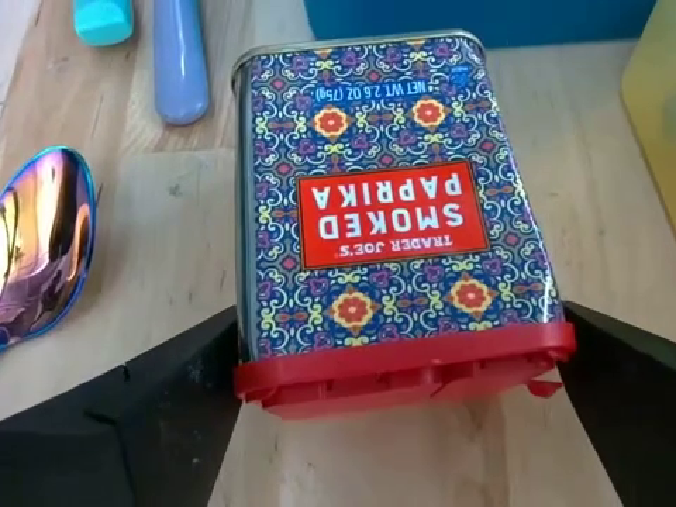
| the smoked paprika tin at column 393, row 211 range from camera (cm) | 8.6 |
| the iridescent spoon at column 27, row 254 camera distance (cm) | 12.5 |
| pixel column 216, row 58 depth beyond pixel column 127, row 207 (cm) | 2.3 |
| depth reading for pixel column 158, row 357 (cm) | 8.0 |
| pixel column 357, row 26 z-depth (cm) | 15.7 |
| the iridescent spoon at column 27, row 254 → the smoked paprika tin at column 393, row 211 length (cm) | 10.0 |
| Distance (pixel column 357, row 26, pixel column 158, row 357) (cm) | 12.8 |
| depth at pixel column 168, row 482 (cm) | 7.1 |
